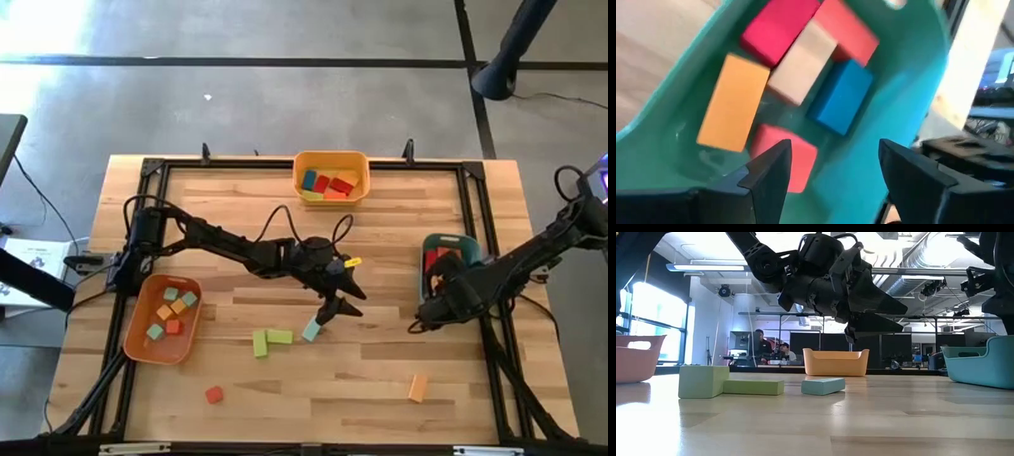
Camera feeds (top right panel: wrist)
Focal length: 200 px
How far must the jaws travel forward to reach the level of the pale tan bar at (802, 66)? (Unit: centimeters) about 6.0 centimeters
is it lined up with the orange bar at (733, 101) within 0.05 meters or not no
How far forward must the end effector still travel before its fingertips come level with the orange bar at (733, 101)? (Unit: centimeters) about 3.1 centimeters
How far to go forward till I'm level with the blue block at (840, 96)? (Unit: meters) about 0.070 meters
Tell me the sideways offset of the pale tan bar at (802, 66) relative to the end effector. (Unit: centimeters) left by 2.3 centimeters
